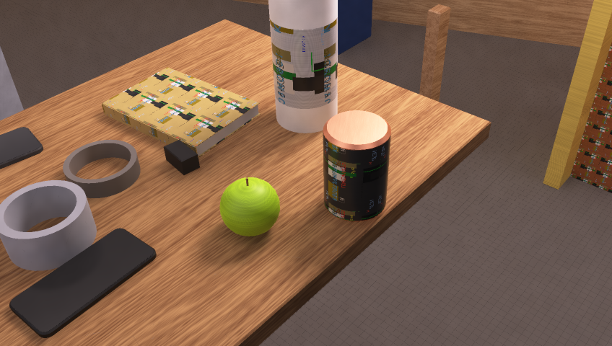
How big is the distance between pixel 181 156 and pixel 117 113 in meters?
0.17

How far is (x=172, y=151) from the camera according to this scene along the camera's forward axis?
781mm

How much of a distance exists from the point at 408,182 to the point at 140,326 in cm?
36.0

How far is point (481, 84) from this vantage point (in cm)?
268.9

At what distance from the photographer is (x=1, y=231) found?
25.07 inches

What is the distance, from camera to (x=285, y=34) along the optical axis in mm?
761

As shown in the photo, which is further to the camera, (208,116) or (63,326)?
(208,116)

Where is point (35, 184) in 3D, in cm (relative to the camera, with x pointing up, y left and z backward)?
(-1.4, 31.0, -69.6)

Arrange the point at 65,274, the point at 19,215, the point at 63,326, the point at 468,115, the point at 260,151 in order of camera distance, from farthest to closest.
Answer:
the point at 468,115 > the point at 260,151 > the point at 19,215 > the point at 65,274 > the point at 63,326

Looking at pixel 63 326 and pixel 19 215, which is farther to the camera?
pixel 19 215

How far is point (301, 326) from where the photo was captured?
1691mm

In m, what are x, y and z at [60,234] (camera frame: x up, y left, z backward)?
(-0.065, 0.258, -0.639)

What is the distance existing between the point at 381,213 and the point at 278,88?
0.23 metres

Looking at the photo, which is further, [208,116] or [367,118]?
[208,116]

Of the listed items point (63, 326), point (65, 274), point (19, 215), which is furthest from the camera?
point (19, 215)

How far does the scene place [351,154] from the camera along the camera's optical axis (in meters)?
0.64

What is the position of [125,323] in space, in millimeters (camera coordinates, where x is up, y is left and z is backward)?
(-148, 178, -598)

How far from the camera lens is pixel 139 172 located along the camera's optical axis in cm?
78.3

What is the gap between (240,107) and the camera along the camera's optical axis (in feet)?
2.85

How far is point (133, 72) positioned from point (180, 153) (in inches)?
11.37

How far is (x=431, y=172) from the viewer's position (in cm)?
77.1

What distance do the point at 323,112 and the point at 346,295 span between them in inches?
41.12

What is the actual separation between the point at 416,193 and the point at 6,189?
51.5 cm
